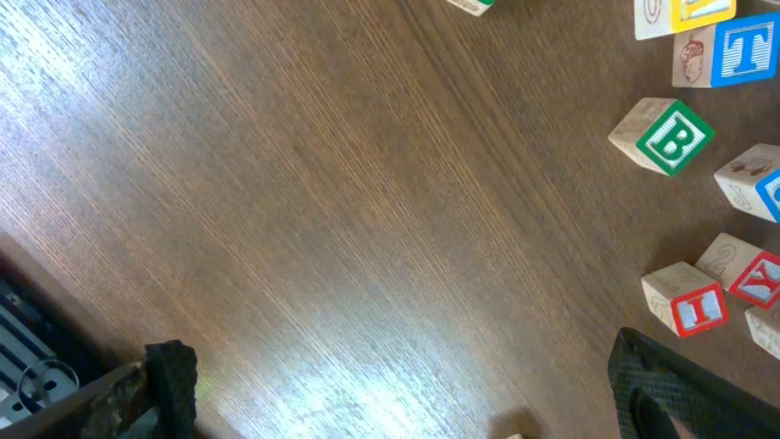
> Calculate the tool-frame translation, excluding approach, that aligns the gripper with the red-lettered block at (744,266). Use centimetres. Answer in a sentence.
It's 21 centimeters to the right and 6 centimeters down in the gripper's frame.
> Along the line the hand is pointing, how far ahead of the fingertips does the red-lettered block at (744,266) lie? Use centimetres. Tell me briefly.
Roughly 13 centimeters ahead of the tips.
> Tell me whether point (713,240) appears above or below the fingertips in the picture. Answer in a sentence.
Point (713,240) appears above the fingertips in the picture.
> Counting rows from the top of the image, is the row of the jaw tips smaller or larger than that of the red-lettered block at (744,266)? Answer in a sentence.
The row number is larger for the jaw tips.
